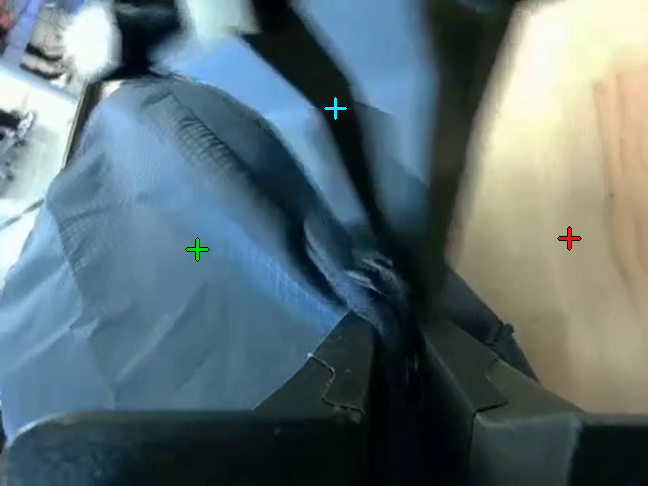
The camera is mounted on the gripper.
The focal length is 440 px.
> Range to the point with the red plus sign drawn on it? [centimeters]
16.4 cm
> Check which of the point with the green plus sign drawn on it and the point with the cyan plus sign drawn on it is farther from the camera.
the point with the green plus sign drawn on it
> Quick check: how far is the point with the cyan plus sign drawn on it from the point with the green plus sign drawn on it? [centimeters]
8.1 cm
